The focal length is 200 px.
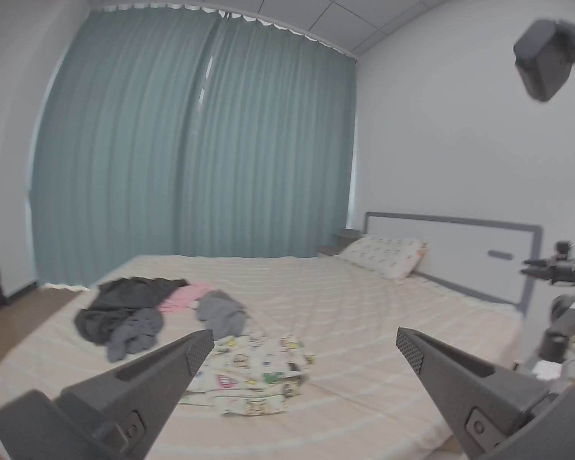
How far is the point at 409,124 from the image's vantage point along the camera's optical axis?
1.346m

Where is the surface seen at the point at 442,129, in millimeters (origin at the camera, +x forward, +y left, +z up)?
(1057, -1097, 740)

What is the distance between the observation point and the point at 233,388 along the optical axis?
334 mm

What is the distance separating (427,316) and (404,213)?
1.006 m

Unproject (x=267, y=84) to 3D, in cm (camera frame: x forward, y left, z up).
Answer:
(168.1, 21.8, 144.3)

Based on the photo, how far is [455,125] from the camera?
3.134 ft

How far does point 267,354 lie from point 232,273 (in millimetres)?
764

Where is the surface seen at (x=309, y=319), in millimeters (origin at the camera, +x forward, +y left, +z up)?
(661, -76, -322)

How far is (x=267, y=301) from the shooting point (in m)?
0.795

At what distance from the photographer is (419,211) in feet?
4.207

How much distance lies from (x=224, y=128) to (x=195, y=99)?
0.389 metres

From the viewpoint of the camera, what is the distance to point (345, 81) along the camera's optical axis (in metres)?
1.960

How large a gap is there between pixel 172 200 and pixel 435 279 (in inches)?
82.62

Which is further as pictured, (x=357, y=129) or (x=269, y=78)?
(x=357, y=129)

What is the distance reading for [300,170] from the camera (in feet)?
6.278

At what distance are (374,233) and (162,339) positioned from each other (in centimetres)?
177.4

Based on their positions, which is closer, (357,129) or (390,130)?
(390,130)

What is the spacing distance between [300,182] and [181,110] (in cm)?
128.6

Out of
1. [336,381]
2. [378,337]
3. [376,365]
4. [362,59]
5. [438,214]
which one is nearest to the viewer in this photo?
[336,381]

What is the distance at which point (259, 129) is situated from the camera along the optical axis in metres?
1.720

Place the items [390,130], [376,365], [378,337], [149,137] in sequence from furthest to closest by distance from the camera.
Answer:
[390,130], [149,137], [378,337], [376,365]

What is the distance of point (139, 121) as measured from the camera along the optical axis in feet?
4.360

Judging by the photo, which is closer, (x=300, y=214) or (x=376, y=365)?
(x=376, y=365)
